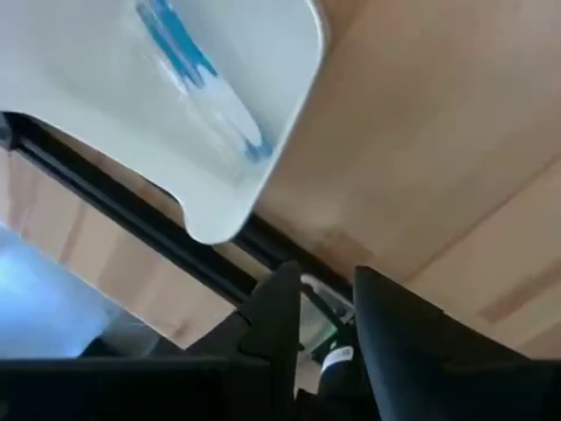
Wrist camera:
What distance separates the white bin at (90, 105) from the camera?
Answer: roughly 248 mm
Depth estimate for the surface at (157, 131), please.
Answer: roughly 259 mm
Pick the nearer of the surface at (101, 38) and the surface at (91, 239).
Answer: the surface at (101, 38)
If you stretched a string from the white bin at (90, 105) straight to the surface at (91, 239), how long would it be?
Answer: roughly 149 mm
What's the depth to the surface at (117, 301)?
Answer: roughly 377 mm
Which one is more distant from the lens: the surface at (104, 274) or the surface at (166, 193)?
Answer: the surface at (104, 274)
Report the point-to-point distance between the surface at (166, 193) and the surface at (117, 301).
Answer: roughly 147 mm
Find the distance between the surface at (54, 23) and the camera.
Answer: roughly 247 mm
